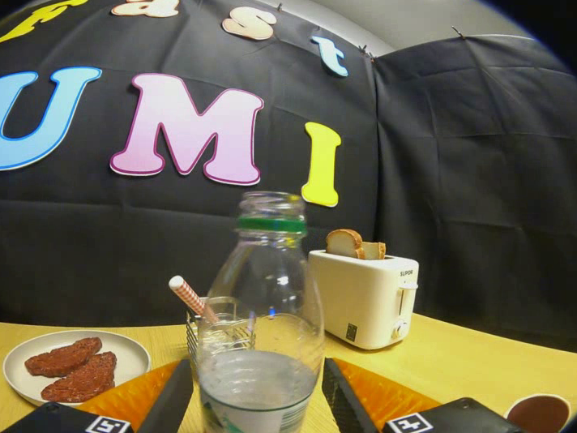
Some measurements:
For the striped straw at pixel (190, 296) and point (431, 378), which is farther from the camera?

point (431, 378)

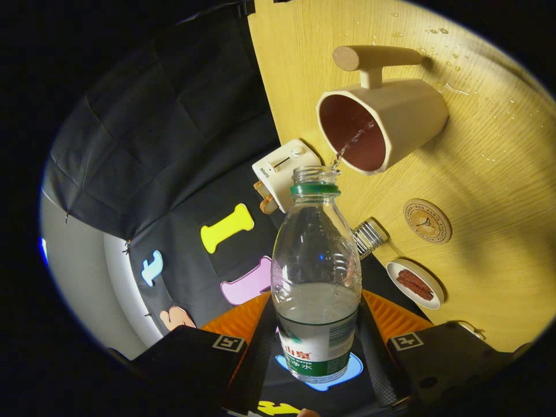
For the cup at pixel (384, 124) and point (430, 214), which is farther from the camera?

point (430, 214)

